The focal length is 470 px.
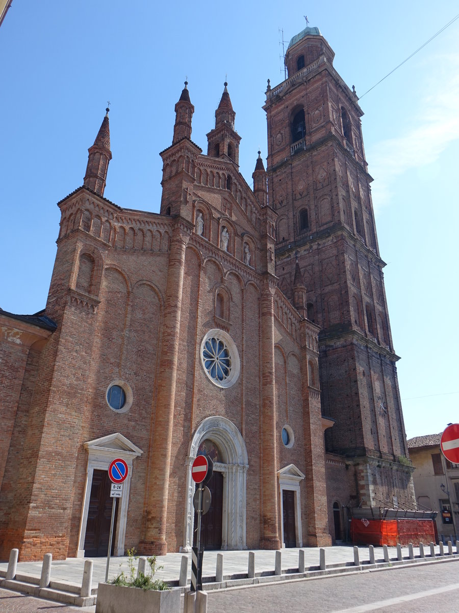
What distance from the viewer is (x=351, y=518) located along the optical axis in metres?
26.6

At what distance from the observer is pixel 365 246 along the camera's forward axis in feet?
120

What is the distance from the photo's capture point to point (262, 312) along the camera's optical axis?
23.9 metres

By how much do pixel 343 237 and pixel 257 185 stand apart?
33.6ft

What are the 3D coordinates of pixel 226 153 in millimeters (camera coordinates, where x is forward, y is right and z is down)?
(25562, -153, -8319)

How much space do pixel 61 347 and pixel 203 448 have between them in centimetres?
756

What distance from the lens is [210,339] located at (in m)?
20.6

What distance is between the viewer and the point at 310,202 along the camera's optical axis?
38.2 metres

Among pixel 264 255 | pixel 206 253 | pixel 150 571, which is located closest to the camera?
pixel 150 571

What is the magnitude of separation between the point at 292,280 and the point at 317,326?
9832 millimetres

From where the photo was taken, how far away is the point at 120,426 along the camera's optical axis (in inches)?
627

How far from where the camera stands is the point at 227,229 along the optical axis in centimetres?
2352

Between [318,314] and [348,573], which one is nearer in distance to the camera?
[348,573]

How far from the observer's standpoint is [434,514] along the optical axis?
91.5ft

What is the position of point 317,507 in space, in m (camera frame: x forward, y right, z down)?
(22.92, 4.30, 9.78)

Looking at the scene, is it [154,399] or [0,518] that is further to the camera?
[154,399]

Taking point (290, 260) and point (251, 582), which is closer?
point (251, 582)

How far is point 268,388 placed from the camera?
72.5 feet

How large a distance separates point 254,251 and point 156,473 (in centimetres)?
1317

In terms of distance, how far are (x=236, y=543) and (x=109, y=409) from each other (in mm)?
7912

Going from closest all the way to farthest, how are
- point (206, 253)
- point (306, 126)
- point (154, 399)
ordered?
point (154, 399) → point (206, 253) → point (306, 126)

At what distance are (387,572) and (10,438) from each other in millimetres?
11952

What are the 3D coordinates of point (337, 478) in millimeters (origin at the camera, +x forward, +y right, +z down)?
(27109, 6230, 9912)
